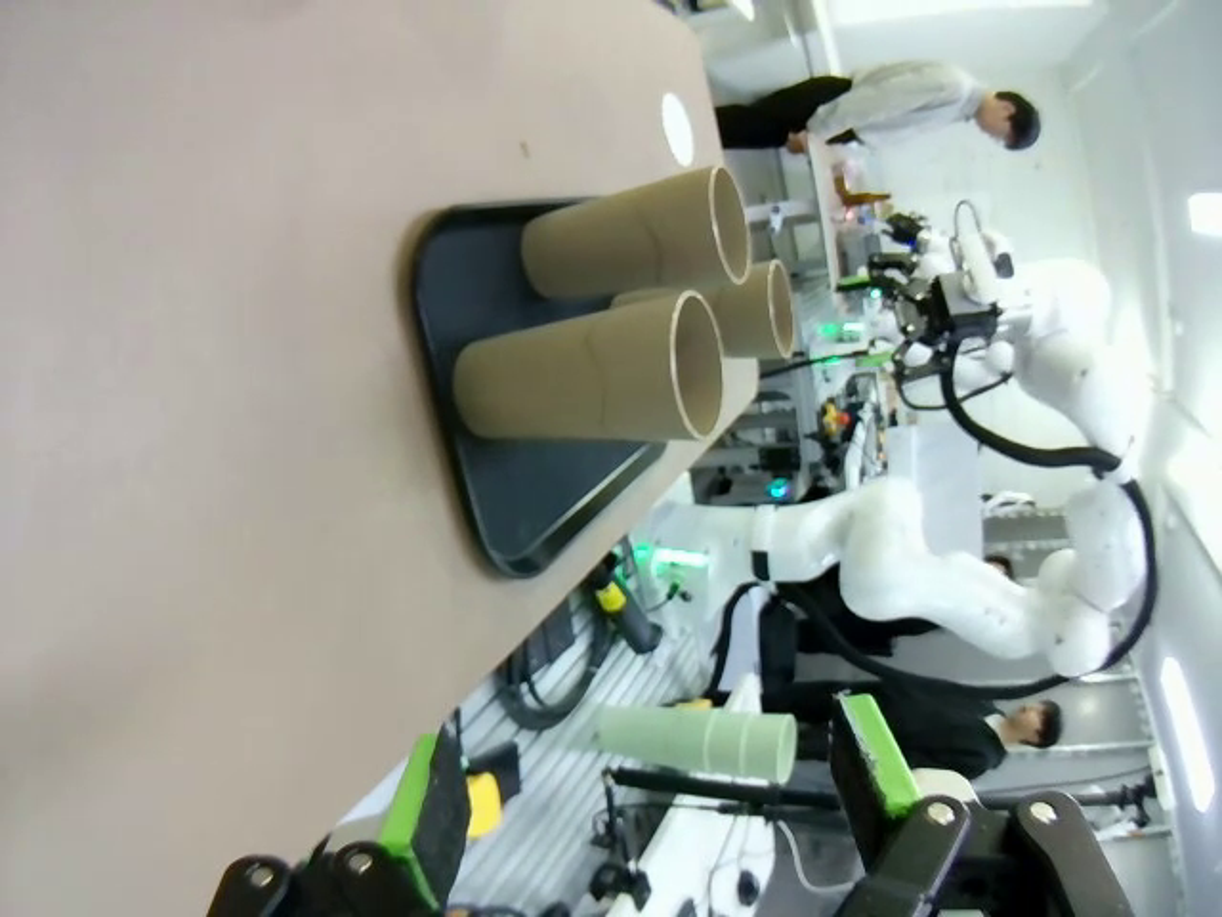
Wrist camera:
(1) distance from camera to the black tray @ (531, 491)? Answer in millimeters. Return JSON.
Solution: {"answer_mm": 516}
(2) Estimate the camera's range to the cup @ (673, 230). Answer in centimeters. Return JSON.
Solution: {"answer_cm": 44.1}
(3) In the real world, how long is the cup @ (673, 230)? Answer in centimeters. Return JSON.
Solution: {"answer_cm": 17.1}
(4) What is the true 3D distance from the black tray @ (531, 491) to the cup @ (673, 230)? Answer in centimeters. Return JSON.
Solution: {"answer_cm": 21.5}
